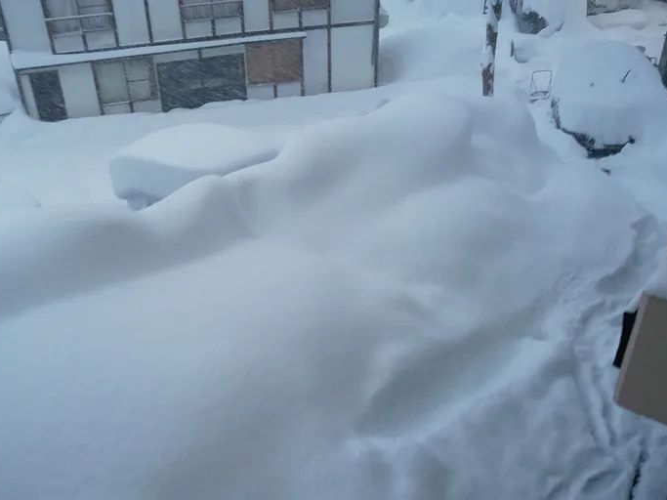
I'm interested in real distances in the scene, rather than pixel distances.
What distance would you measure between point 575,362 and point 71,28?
44.9ft

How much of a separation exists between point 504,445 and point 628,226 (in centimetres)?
451

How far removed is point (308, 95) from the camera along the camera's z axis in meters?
16.2

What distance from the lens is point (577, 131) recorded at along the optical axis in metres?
11.7

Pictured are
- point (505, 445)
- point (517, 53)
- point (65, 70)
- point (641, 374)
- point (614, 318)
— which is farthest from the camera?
point (517, 53)

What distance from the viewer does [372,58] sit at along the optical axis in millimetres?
16376

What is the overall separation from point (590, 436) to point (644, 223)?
416cm

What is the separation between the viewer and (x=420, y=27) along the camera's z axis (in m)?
23.1

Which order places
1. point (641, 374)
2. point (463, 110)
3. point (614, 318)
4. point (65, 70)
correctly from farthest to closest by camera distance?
point (65, 70), point (463, 110), point (614, 318), point (641, 374)

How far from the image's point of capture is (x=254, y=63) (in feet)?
50.2

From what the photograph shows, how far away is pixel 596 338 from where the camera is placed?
6.14 m

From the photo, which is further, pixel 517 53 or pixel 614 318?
pixel 517 53

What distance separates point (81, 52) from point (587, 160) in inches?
473

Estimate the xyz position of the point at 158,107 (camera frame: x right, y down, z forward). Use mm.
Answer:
(-4890, -3964, 14929)

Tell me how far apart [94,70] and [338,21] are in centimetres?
683

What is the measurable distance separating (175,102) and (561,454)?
13.3 m

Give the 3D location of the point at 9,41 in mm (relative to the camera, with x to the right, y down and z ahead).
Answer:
(-8352, -5382, 13346)

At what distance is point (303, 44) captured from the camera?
1550 centimetres

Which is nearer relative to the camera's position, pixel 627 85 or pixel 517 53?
pixel 627 85

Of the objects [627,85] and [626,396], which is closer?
[626,396]

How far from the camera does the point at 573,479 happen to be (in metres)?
4.67

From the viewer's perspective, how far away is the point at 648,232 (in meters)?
7.98

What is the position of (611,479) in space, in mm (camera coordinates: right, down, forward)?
(2186, 1831, 4708)
